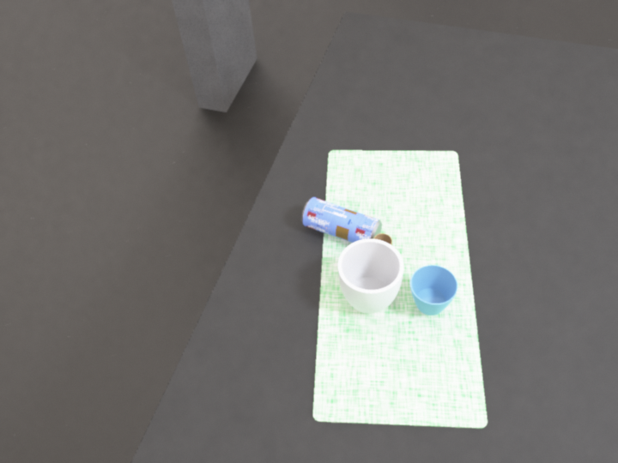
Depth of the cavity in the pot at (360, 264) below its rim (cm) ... 8 cm
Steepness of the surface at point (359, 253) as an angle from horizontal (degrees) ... 87 deg
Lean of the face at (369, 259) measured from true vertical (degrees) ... 8 deg
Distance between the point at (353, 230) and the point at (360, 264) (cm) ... 6 cm
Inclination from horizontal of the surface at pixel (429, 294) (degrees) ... 0 deg
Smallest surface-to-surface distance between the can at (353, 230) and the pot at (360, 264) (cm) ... 3 cm
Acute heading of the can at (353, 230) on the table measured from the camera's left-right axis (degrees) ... 26 deg
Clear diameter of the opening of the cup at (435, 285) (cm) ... 7 cm
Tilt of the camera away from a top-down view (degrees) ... 37 deg
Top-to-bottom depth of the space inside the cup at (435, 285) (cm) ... 5 cm
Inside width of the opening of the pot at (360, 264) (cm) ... 9 cm
